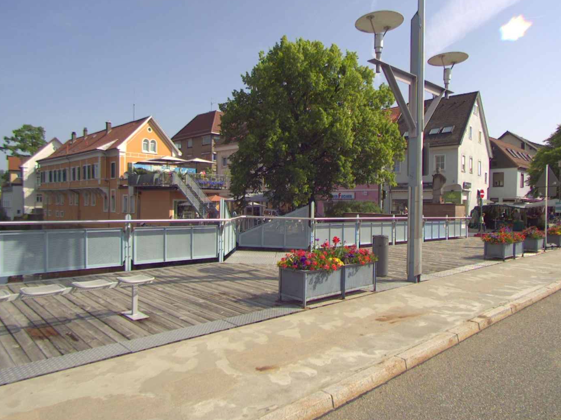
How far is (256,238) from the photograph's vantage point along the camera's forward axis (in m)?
11.8

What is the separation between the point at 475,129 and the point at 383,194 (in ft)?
58.5

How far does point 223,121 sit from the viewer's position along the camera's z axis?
27345mm

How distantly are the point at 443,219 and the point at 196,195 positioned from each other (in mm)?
23381

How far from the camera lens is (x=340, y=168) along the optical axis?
24432 mm

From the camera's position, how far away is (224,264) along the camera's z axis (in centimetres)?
888

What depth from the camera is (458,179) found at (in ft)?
121

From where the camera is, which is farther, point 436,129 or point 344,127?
point 436,129

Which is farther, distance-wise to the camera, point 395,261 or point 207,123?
point 207,123

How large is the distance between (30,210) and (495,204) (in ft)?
248

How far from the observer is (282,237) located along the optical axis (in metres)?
11.8

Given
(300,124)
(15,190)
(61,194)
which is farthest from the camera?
(15,190)

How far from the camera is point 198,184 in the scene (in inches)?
1565

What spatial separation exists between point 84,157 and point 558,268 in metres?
51.0

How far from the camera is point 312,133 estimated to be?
88.2 ft

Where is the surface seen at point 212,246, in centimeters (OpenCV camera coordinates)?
(-158, 81, 933)

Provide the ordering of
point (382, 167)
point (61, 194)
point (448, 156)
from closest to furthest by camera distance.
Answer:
point (382, 167), point (448, 156), point (61, 194)

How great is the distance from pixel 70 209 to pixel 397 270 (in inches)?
2256

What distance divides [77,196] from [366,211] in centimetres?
4296

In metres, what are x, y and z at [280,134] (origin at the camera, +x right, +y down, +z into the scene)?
(-0.03, -4.60, 25.17)

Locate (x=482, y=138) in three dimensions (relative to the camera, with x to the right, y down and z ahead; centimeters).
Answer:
(2143, -737, 4284)

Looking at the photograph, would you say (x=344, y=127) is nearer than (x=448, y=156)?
Yes

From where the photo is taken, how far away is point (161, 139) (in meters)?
49.3
